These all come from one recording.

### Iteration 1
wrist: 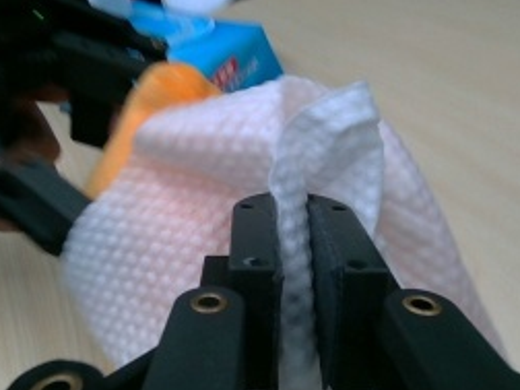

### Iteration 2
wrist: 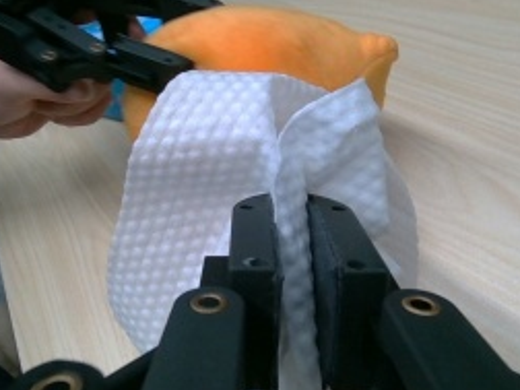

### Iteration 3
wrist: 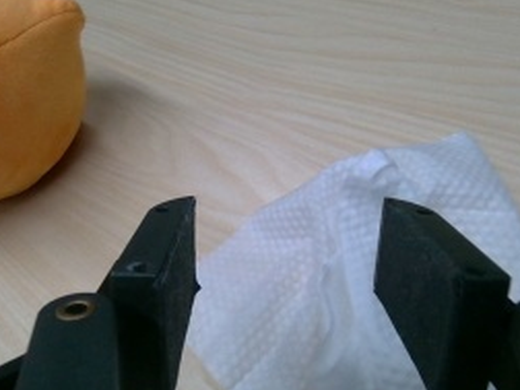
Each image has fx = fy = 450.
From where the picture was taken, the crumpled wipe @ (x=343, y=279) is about 14.5 cm away.
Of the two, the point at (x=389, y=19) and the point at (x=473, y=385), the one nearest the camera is the point at (x=473, y=385).
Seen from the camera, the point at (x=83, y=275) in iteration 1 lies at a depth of 10.4 cm.
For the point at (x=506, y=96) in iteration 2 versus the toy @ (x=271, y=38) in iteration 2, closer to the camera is the toy @ (x=271, y=38) in iteration 2.
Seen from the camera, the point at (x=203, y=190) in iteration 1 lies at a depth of 11.0 cm.
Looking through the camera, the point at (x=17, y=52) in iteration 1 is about 16.4 cm away.
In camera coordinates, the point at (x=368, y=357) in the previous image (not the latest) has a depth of 7.4 cm.
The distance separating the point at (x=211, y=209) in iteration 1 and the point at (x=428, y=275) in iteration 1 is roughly 6.1 cm.
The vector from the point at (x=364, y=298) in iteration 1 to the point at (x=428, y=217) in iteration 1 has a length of 5.9 cm.
